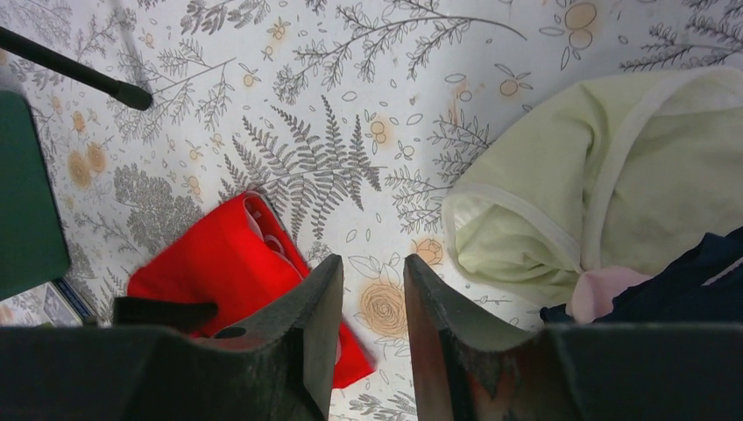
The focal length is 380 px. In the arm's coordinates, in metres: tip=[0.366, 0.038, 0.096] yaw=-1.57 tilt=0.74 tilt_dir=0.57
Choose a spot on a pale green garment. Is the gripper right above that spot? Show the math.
Pale green garment: pixel (596, 194)
Where the gripper would land: (442, 208)
Error right in the picture ≈ 0.078 m
Error up in the picture ≈ 0.019 m
Picture right, in the arm's axes = (cos(yaw), sin(yaw)) = (cos(-1.57), sin(-1.57)) = (0.001, -1.000)
Picture up, in the arm's axes = (-sin(yaw), cos(yaw)) = (1.000, 0.001)
Move = error right × picture right + error up × picture up = 0.078 × (0.001, -1.000) + 0.019 × (1.000, 0.001) = (0.019, -0.078) m
New position = tip + move = (0.366, 0.038) + (0.019, -0.078) = (0.385, -0.040) m
Length of the move = √(0.019² + (-0.078)²) = 0.080 m
Lined up (within 0.02 m)? 0.080 ≥ 0.02, so no
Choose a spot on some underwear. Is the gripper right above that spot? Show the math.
Underwear: pixel (219, 264)
Where the gripper would land: (442, 208)
Error right in the picture ≈ -0.178 m
Error up in the picture ≈ -0.061 m
Picture right, in the arm's axes = (cos(yaw), sin(yaw)) = (cos(-1.57), sin(-1.57)) = (0.001, -1.000)
Picture up, in the arm's axes = (-sin(yaw), cos(yaw)) = (1.000, 0.001)
Move = error right × picture right + error up × picture up = -0.178 × (0.001, -1.000) + (-0.061) × (1.000, 0.001) = (-0.061, 0.178) m
New position = tip + move = (0.366, 0.038) + (-0.061, 0.178) = (0.305, 0.216) m
Length of the move = √((-0.061)² + 0.178²) = 0.188 m
Lined up (within 0.02 m)? 0.188 ≥ 0.02, so no
